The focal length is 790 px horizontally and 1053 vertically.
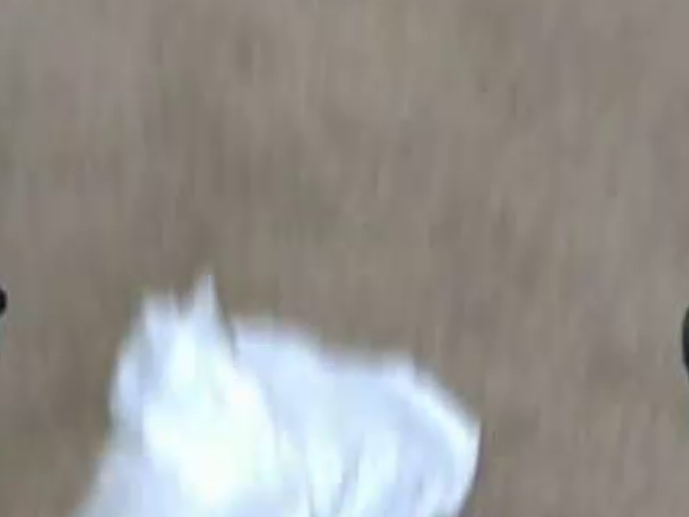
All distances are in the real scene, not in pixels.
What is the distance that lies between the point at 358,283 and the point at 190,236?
0.199 feet

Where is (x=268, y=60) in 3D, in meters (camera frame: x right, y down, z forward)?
(-0.030, -0.058, 0.315)

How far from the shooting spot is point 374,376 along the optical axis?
0.882 feet

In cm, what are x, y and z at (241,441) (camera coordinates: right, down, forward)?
(-3.2, 4.3, 24.4)

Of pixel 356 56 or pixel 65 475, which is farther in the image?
pixel 356 56

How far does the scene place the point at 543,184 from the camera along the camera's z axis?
1.013 ft

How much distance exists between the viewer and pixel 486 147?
1.024ft

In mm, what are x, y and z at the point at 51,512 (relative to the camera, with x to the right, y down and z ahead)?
(-91, 59, 238)

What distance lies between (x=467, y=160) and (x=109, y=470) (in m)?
0.158

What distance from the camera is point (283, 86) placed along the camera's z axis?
0.311 m

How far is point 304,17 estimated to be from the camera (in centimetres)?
32.5

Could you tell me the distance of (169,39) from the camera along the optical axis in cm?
31.3

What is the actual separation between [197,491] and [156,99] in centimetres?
12.2

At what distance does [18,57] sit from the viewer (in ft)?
0.989

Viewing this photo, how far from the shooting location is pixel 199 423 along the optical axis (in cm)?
24.5

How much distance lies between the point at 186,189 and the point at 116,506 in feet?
0.311

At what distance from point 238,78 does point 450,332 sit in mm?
110

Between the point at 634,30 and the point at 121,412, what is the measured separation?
0.239 meters

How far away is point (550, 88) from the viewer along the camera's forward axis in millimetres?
326
